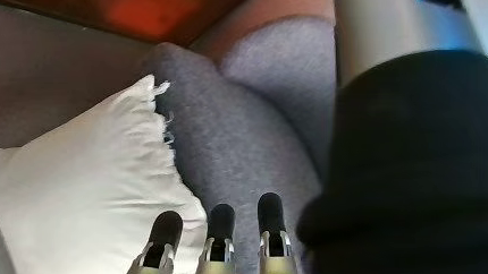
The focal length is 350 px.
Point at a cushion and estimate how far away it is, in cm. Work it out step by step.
Pixel: (75, 197)
Edges: (10, 255), (177, 175)
Apparent size = √((177 − 10)² + (255 − 175)²) = 185 px
True size ≈ 27.8 cm
Distance from the camera = focal length × true size ÷ apparent size = 350 × 27.8 ÷ 185 = 52.6 cm
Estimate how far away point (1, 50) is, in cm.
79.1
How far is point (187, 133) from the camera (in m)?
0.640
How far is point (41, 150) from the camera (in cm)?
58.1
